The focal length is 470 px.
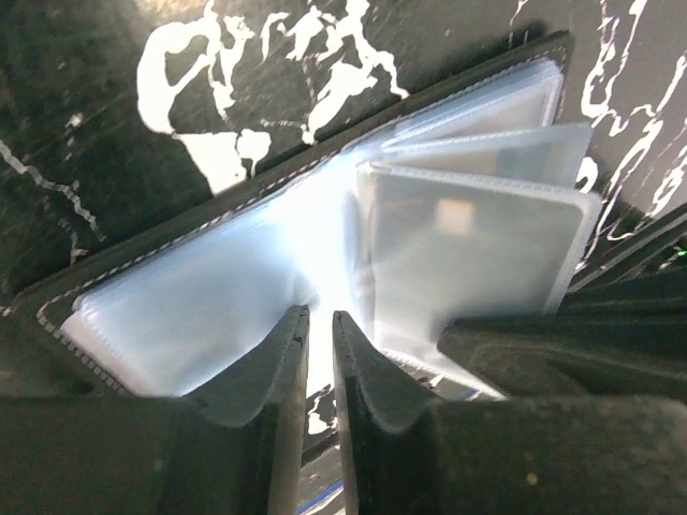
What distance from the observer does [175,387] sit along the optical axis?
5.07 inches

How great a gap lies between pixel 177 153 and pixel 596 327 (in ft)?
0.357

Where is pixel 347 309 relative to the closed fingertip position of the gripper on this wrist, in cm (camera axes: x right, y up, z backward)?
(1.0, 0.2, -0.2)

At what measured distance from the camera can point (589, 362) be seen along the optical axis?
11.7 cm

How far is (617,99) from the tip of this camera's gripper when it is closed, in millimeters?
144

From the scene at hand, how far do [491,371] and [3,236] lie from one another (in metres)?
0.132

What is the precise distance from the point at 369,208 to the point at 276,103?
3.9cm

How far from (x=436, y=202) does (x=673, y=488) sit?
0.309 ft

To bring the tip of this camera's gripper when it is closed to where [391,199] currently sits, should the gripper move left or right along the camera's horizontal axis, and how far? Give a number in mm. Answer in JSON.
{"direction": "right", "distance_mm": 21}

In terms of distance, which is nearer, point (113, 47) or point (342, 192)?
point (113, 47)

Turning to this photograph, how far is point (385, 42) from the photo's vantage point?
0.345 ft

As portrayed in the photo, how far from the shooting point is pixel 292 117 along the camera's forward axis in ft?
0.341

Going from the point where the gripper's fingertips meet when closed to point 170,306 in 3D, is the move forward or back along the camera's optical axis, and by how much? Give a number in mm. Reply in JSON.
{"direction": "back", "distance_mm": 39}

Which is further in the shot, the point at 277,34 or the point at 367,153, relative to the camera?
the point at 367,153

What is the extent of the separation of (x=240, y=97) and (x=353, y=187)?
3.8 cm

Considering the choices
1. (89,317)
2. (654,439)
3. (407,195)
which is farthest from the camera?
(407,195)

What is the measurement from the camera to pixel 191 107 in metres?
0.089

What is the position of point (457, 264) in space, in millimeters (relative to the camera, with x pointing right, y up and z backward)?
(32, -2, -132)

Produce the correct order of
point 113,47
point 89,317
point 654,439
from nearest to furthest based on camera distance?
point 654,439 < point 113,47 < point 89,317

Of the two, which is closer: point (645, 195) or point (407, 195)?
point (407, 195)

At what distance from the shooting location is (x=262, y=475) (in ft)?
0.185

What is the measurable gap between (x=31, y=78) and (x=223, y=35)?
3.3 cm

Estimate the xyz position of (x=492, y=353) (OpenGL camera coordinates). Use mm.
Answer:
(44, -29, -139)

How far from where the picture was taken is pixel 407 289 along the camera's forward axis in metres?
0.148

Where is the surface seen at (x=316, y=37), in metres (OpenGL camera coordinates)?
(-0.006, 0.045, -0.095)

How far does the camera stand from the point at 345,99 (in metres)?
0.109

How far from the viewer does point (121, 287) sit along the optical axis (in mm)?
99
